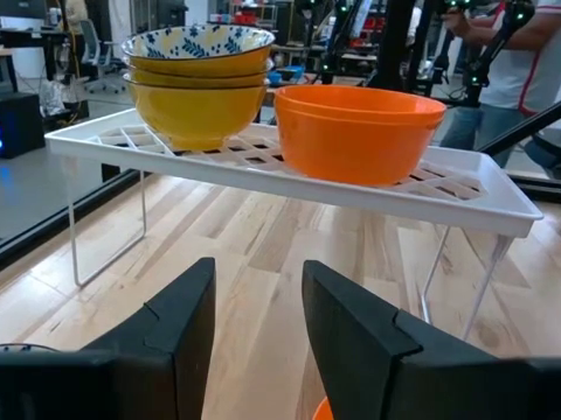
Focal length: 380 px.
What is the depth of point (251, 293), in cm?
38.5
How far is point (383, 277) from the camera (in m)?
0.422
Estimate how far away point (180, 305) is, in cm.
7.4
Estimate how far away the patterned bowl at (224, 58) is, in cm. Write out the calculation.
Physical size ≈ 10.8 cm
Edge pixels: (123, 50), (269, 50)
Size in pixels = 269 - 123 = 146 px
Distance from the camera = focal length × physical size / size in pixels = 380 × 10.8 / 146 = 28.1 cm
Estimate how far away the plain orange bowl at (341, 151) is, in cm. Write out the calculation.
Physical size ≈ 9.7 cm
Edge pixels: (280, 139), (420, 155)
Size in pixels = √((420 - 280)² + (155 - 139)²) = 141 px
Distance from the camera = focal length × physical size / size in pixels = 380 × 9.7 / 141 = 26.1 cm
